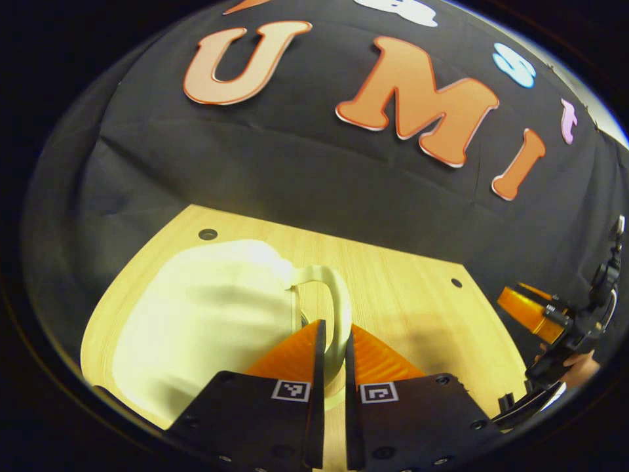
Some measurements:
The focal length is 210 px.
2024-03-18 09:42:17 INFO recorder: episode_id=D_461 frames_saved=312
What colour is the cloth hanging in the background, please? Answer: The cloth in the background is black.
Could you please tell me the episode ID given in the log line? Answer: The episode ID in the log line is D_461.
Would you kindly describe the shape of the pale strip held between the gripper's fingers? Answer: It is a curved strip that bends over like a hook or arch.
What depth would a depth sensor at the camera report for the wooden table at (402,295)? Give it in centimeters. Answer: about 56.9 centimetres
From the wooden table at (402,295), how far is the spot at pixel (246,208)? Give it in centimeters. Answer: about 56.9 centimetres
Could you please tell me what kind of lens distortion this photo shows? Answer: Strong fisheye distortion
